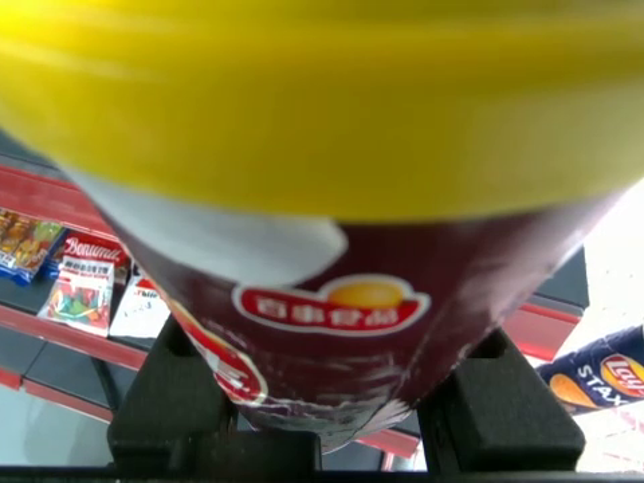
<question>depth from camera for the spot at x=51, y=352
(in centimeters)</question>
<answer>104.5 centimetres</answer>
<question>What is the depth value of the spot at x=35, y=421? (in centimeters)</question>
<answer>101.3 centimetres</answer>
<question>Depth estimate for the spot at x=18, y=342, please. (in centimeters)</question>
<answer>105.0 centimetres</answer>
